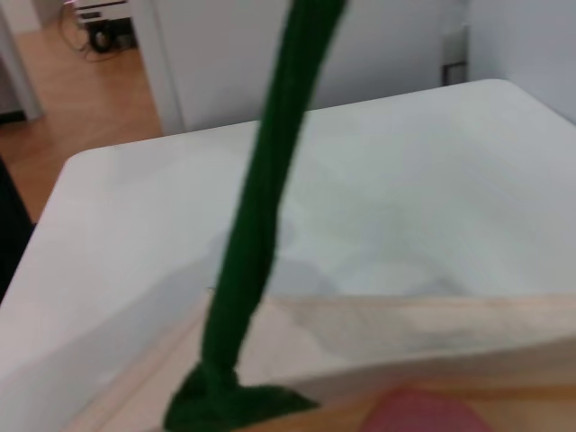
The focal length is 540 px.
Point column 139, row 206 is how far from the camera (mm)? No need to be exact. Tell me briefly.
=> Measured from the camera, point column 139, row 206 is 586 mm away.
Point column 521, row 119 is how far from the camera (mm)? No need to be exact. Tell me briefly.
=> Measured from the camera, point column 521, row 119 is 646 mm away.
Point column 429, row 389 is how far from the camera (mm)? No need to be exact. Tell me briefly.
=> Measured from the camera, point column 429, row 389 is 351 mm away.
Point column 116, row 411 is how far from the camera (mm)? No need to be exact. Tell me briefly.
=> Measured from the camera, point column 116, row 411 is 360 mm away.
Point column 504, row 130 is how far from the camera (mm)? No need to be exact. Tell me briefly.
=> Measured from the camera, point column 504, row 130 is 628 mm away.
Point column 67, row 31 is how far from the camera (mm)? No need to be exact. Tell me briefly.
=> Measured from the camera, point column 67, row 31 is 4084 mm away.
